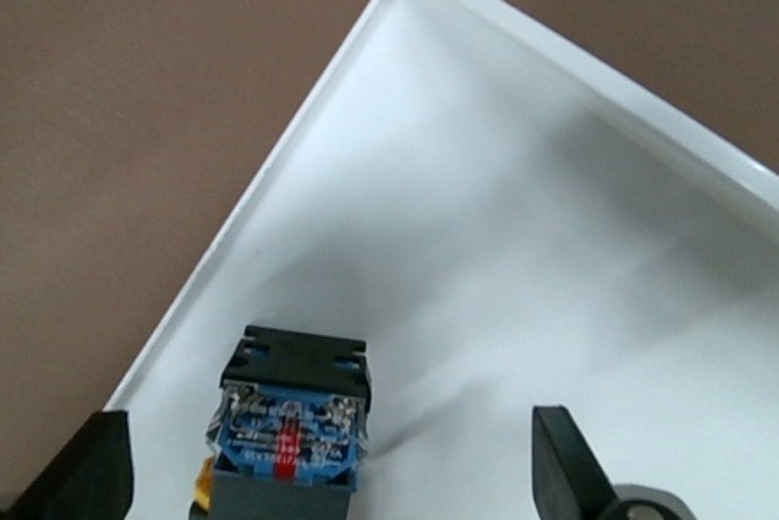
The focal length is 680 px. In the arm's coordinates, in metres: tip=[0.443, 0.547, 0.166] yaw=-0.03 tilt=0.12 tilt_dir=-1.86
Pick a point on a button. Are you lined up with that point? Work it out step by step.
Button: at (286, 438)
Where the gripper would land: (331, 420)
Offset right in the image ≈ -0.010 m
Offset up in the image ≈ 0.000 m
Image right, in the arm's axes = (cos(yaw), sin(yaw)) = (cos(-0.03), sin(-0.03)) = (1.000, -0.030)
Image up, in the arm's axes = (-sin(yaw), cos(yaw)) = (0.030, 1.000)
Move = offset right × image right + offset up × image up = -0.010 × (1.000, -0.030) + 0.000 × (0.030, 1.000) = (-0.010, 0.000) m
New position = tip + move = (0.443, 0.547) + (-0.010, 0.000) = (0.433, 0.547) m
Length of the move = √((-0.010)² + 0.000²) = 0.010 m
Lined up (within 0.02 m)? 0.010 < 0.02, so yes
